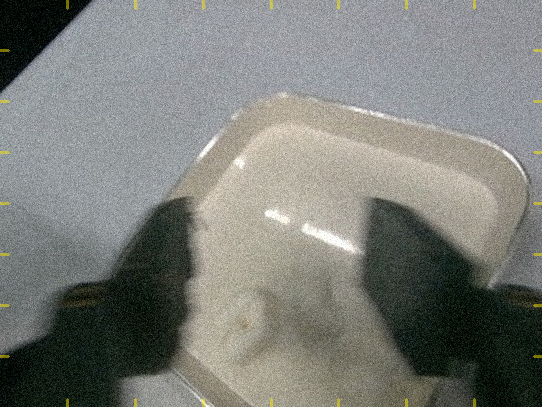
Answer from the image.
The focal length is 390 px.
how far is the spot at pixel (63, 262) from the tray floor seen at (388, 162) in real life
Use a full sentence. The real-world distance between the tray floor seen at (388, 162) and the spot at pixel (63, 262) is approximately 0.198 m.
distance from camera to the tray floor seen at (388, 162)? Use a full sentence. The range from the camera to the tray floor seen at (388, 162) is 0.199 m.
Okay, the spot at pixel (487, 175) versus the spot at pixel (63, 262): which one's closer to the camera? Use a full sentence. Out of the spot at pixel (487, 175) and the spot at pixel (63, 262), closest to the camera is the spot at pixel (487, 175).
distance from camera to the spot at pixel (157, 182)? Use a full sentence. In this image, the depth of the spot at pixel (157, 182) is roughly 0.246 m.
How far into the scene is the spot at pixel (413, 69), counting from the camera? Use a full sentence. From where the picture was taken, the spot at pixel (413, 69) is about 0.233 m away.
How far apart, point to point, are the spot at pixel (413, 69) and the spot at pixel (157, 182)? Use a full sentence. The spot at pixel (413, 69) and the spot at pixel (157, 182) are 0.167 m apart.
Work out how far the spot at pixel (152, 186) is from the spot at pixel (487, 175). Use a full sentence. Measured point to point, the spot at pixel (152, 186) and the spot at pixel (487, 175) are 0.183 m apart.
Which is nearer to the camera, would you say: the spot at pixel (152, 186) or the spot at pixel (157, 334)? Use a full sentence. In this photo, of the spot at pixel (152, 186) and the spot at pixel (157, 334), the one closer to the camera is the spot at pixel (157, 334).
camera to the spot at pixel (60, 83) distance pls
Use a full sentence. The camera is separated from the spot at pixel (60, 83) by 0.365 m.
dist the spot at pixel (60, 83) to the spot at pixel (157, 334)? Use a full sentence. Measured point to point, the spot at pixel (60, 83) and the spot at pixel (157, 334) are 0.372 m apart.
